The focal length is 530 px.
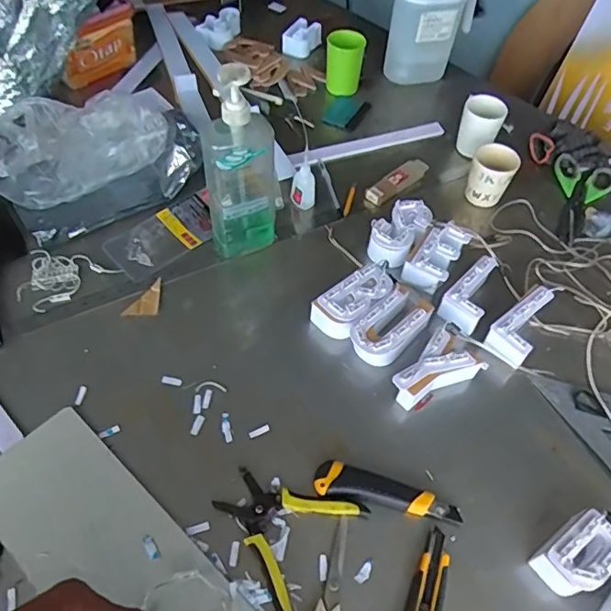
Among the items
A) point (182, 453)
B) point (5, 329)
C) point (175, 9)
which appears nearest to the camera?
point (182, 453)

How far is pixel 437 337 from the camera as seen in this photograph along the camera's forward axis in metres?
0.702

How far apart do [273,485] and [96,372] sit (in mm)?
270

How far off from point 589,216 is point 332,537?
0.696 meters

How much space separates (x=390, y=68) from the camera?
111.8cm

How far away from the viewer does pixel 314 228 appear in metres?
0.871

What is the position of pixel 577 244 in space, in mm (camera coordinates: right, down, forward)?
(445, -100, 875)

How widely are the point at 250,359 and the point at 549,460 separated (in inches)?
15.74

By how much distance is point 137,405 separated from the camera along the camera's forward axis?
2.204 feet

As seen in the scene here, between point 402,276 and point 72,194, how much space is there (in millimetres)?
512

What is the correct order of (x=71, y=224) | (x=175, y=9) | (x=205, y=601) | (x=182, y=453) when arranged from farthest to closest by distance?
1. (x=175, y=9)
2. (x=71, y=224)
3. (x=182, y=453)
4. (x=205, y=601)

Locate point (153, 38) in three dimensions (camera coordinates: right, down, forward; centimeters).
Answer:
(-31.5, -55.4, 110.7)

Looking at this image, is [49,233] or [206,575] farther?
[49,233]

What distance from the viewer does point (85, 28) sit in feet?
2.980

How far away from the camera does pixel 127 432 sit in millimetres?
650

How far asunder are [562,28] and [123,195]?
62.28 inches

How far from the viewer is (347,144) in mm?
976

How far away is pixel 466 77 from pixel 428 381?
2.701 feet

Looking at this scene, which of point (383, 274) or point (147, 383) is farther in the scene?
point (383, 274)

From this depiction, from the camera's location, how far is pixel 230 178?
69.4 centimetres

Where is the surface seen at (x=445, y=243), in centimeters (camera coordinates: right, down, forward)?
(21.0, -9.3, 80.4)

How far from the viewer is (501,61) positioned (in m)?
1.826
